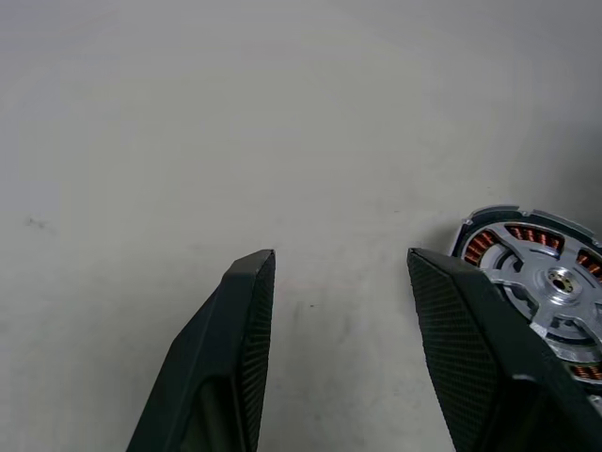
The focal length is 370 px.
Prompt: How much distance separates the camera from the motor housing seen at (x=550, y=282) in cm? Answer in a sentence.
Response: The camera is separated from the motor housing seen at (x=550, y=282) by 13.3 cm.

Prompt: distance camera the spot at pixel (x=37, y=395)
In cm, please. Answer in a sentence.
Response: From where the picture was taken, the spot at pixel (x=37, y=395) is about 10.6 cm away.

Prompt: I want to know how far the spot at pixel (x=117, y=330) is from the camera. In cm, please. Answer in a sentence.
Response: Along the camera's viewing axis, the spot at pixel (x=117, y=330) is 11.8 cm out.

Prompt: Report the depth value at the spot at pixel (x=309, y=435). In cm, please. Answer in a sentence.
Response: The spot at pixel (x=309, y=435) lies at roughly 10.4 cm from the camera.

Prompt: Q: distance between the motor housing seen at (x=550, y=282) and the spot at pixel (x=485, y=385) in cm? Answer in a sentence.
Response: The spot at pixel (x=485, y=385) lies at a distance from the motor housing seen at (x=550, y=282) of about 9.4 cm.

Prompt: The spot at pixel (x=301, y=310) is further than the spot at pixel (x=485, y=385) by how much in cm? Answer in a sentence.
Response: Measured from the camera, the spot at pixel (x=301, y=310) sits behind the spot at pixel (x=485, y=385) by 7.7 cm.

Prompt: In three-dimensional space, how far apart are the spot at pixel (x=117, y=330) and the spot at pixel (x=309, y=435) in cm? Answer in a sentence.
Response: The distance of the spot at pixel (x=117, y=330) from the spot at pixel (x=309, y=435) is about 6.8 cm.

